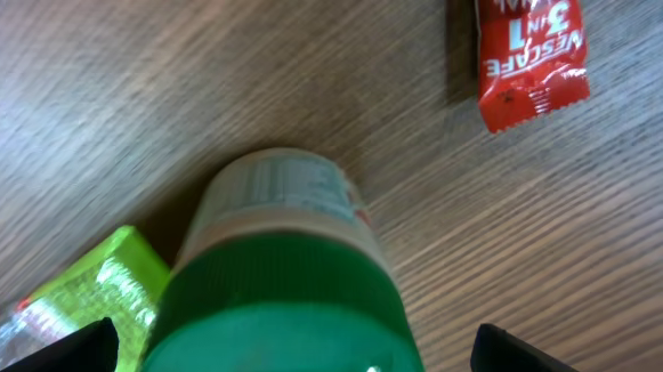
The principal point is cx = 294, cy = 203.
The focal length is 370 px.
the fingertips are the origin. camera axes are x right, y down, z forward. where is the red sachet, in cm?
(7.6, -7.7, 2.2)

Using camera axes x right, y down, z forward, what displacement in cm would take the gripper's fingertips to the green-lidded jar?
(-0.2, -1.0, -2.4)

